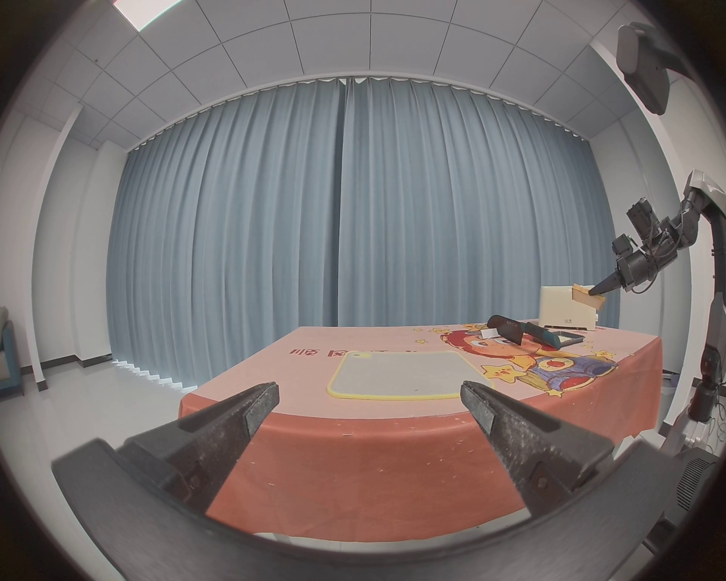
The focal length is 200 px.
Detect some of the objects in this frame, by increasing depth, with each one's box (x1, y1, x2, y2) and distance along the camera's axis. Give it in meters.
1. black plastic object: [487, 315, 561, 350], 0.449 m
2. blue curtain: [338, 79, 614, 326], 1.245 m

